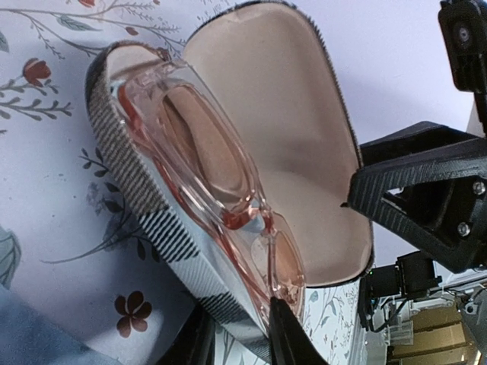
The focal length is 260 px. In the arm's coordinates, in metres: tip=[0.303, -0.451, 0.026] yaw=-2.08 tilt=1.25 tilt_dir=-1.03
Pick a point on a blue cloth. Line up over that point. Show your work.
Blue cloth: pixel (62, 349)
Where the gripper would land: (199, 309)
Gap right in the picture ≈ -0.060 m
Gap up in the picture ≈ -0.018 m
Picture right, in the arm's axes = (cos(yaw), sin(yaw)) = (cos(-2.08), sin(-2.08)) = (-0.487, -0.873)
Picture up, in the arm's axes = (-sin(yaw), cos(yaw)) = (0.873, -0.487)
Move = gap right · picture right + gap up · picture up = -0.060 · (-0.487, -0.873) + (-0.018) · (0.873, -0.487) = (0.014, 0.061) m
Goal = tip + move = (0.303, -0.451) + (0.014, 0.061) = (0.317, -0.390) m
Distance to move = √(0.014² + 0.061²) = 0.063 m
Lined up before the move (within 0.02 m)? 0.063 ≥ 0.02, so no
